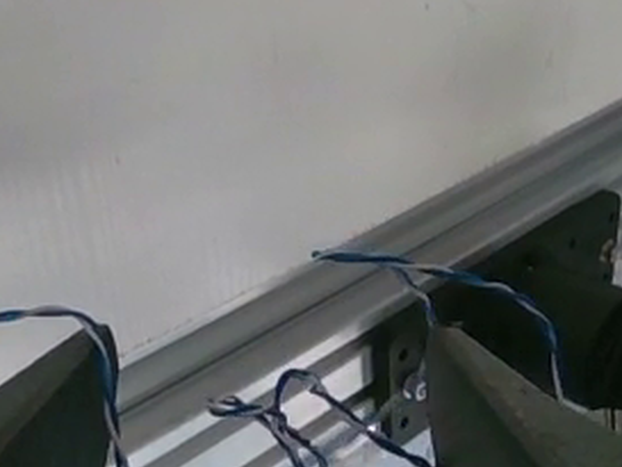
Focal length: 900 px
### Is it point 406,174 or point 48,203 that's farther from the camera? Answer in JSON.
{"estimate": "point 406,174"}

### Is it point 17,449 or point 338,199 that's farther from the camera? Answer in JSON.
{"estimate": "point 338,199"}

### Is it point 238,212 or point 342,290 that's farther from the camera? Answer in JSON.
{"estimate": "point 342,290"}

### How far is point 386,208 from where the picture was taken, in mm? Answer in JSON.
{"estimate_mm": 396}

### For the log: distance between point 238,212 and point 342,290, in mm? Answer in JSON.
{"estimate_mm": 79}

